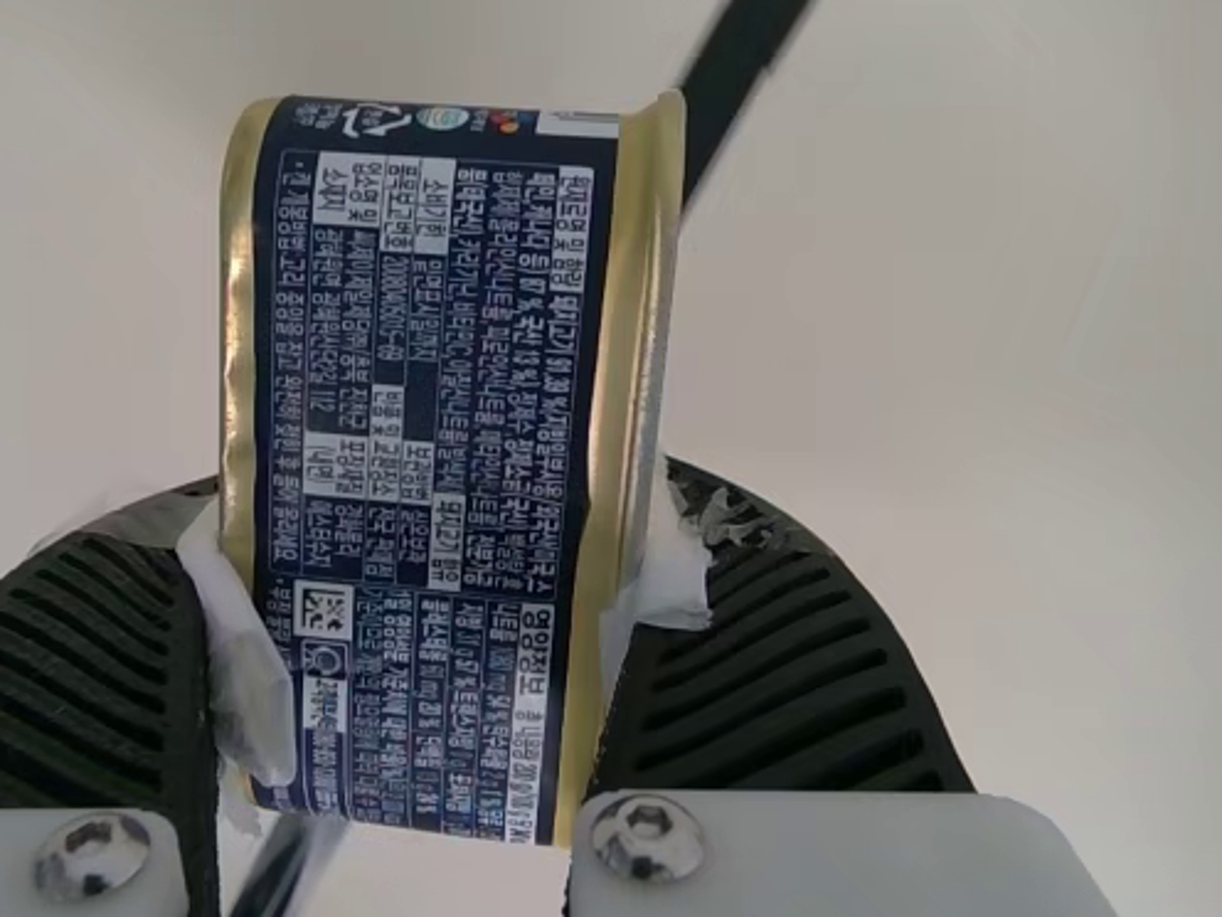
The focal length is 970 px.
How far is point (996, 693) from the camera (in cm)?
29.2
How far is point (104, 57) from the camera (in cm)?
24.5
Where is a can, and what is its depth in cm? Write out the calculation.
Pixel: (447, 274)
Opposite edges: (426, 829), (454, 107)
Size in the image = √((454 − 426)² + (829 − 107)²) = 723 px
Real size ≈ 7.6 cm
Distance from the camera = focal length × real size / size in the image = 970 × 7.6 / 723 = 10.2 cm
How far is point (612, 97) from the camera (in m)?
0.25
